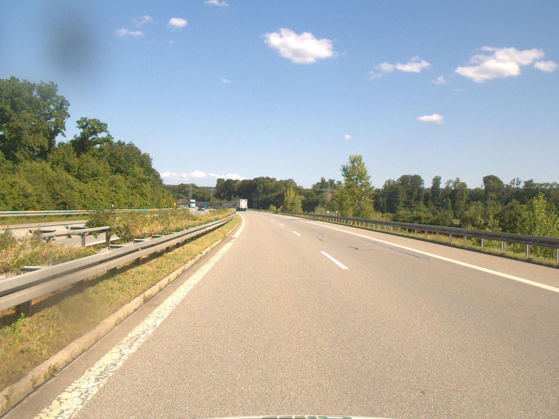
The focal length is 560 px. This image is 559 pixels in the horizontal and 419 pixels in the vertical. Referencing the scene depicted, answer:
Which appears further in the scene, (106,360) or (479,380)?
(106,360)

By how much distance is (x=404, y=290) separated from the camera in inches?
415

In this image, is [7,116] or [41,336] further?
[7,116]

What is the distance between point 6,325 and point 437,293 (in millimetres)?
7075

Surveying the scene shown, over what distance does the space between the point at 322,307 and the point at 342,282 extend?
9.96 feet

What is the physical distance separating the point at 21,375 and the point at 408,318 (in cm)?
507

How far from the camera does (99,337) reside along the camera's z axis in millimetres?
6363

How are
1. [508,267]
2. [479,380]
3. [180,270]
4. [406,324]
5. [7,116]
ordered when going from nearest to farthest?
1. [479,380]
2. [406,324]
3. [180,270]
4. [508,267]
5. [7,116]

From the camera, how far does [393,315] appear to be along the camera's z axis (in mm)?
8074

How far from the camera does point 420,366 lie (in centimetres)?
545

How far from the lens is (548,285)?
451 inches

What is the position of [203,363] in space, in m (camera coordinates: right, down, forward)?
(-0.76, 1.46, 5.61)

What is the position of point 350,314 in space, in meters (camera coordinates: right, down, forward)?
(1.02, 1.43, 8.09)

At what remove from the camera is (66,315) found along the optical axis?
6843 millimetres

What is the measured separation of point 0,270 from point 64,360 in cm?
172

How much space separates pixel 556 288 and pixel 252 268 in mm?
6769

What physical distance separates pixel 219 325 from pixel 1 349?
2727 mm

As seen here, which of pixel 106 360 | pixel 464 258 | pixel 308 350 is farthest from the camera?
pixel 464 258

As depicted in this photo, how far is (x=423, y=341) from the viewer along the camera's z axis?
650 cm

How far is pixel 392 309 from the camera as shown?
8.51 m

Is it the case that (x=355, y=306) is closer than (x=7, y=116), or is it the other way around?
(x=355, y=306)

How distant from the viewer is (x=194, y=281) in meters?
11.5

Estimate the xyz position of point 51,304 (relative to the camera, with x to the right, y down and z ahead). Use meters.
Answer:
(-3.02, 1.20, 7.46)
